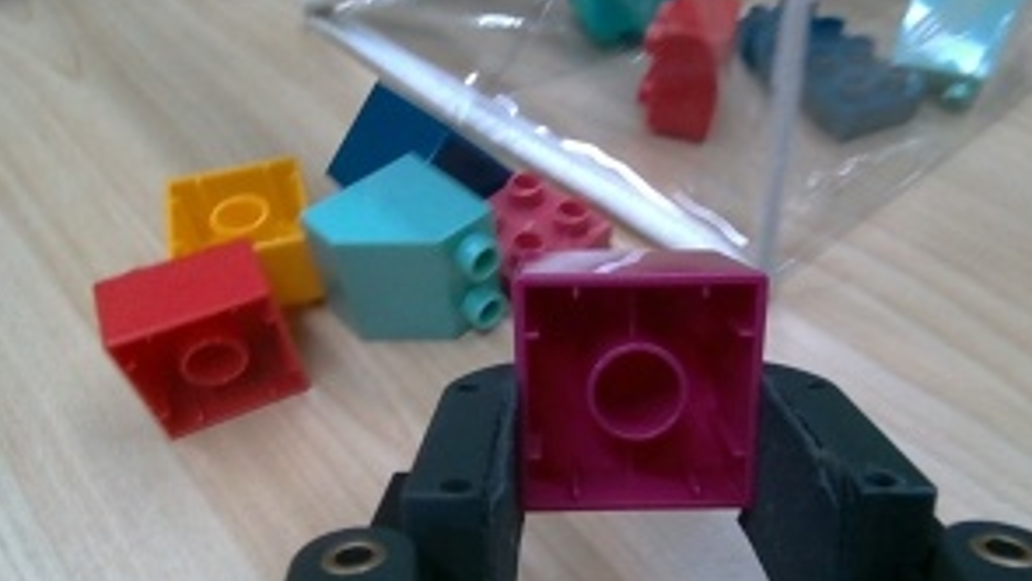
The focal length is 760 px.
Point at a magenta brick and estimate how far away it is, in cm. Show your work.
Location: (638, 383)
Edges: (522, 379), (760, 379)
Size in pixels = 760 - 522 = 238 px
Physical size ≈ 3.0 cm
Distance = focal length · physical size / size in pixels = 760 · 3.0 / 238 = 9.6 cm
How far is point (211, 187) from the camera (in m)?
0.183
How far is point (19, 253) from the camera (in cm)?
19.9
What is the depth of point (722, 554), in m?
0.150
